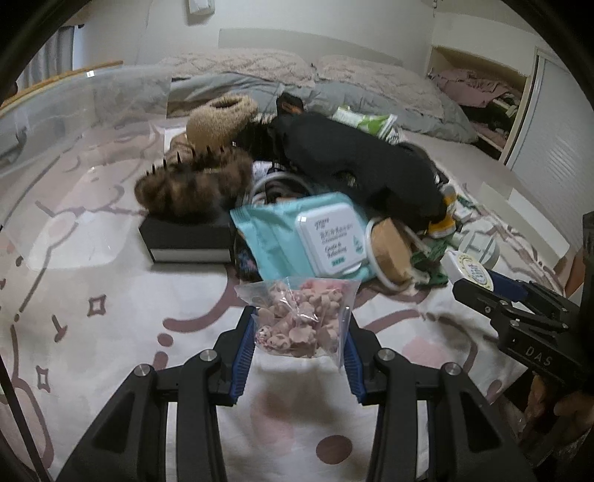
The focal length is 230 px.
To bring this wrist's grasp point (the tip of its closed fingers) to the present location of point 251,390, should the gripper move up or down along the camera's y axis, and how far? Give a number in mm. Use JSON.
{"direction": "down", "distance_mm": 60}

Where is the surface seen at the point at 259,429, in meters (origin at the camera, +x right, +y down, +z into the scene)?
(-0.023, 0.116, 0.116)

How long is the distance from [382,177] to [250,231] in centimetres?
15.3

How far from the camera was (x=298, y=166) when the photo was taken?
0.234 metres

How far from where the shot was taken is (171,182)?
0.184 meters

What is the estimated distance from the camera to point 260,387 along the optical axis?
138mm

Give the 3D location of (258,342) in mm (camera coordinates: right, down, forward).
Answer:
(-19, 46, 111)

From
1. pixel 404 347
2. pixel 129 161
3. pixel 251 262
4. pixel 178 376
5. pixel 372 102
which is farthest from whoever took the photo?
pixel 372 102

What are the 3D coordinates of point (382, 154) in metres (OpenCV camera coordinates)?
(0.100, -0.113, 0.230)

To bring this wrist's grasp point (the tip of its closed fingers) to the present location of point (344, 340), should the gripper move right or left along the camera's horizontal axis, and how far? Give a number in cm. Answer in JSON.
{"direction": "right", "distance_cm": 2.3}

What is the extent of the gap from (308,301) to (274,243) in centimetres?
7.5

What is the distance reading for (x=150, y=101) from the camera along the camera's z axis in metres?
0.313

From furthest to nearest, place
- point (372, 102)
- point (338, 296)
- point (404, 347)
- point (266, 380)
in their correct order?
point (372, 102)
point (404, 347)
point (266, 380)
point (338, 296)

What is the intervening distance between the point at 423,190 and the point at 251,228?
0.192m

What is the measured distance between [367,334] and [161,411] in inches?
3.57

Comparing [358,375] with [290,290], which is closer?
[358,375]

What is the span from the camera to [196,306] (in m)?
0.179

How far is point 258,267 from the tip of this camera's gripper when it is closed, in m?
0.057

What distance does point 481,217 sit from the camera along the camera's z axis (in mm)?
350

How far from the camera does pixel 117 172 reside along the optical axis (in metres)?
0.347

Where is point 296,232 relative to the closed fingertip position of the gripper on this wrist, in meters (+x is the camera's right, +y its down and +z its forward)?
(0.002, -0.052, 0.054)

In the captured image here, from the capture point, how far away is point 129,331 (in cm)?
14.7

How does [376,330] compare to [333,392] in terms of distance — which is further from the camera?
[376,330]

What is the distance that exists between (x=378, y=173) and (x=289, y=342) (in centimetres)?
20.2

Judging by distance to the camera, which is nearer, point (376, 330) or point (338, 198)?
point (376, 330)

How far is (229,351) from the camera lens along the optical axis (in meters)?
0.081

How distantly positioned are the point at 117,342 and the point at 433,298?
31.2 cm
